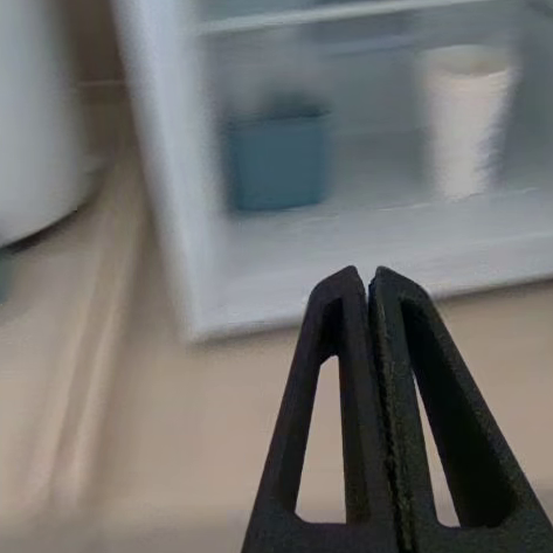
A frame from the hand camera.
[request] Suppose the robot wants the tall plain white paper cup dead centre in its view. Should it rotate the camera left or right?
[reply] right
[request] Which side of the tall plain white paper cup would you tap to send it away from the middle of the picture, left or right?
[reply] left
